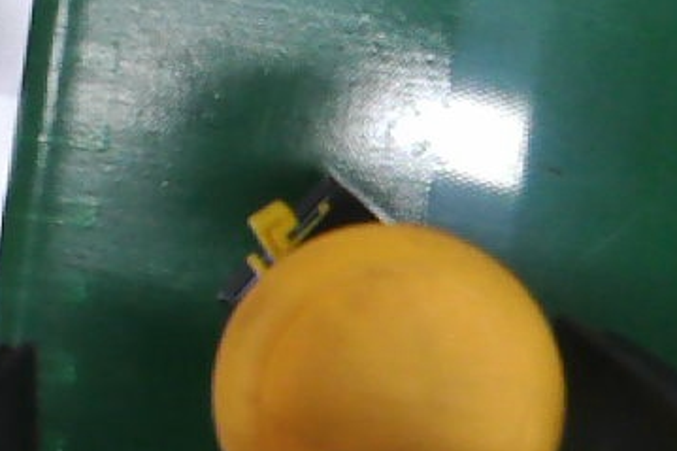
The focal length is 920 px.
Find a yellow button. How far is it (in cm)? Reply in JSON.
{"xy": [391, 385], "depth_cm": 10.9}
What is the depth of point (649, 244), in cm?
17.3
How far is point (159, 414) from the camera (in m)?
0.175
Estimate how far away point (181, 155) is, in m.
0.172
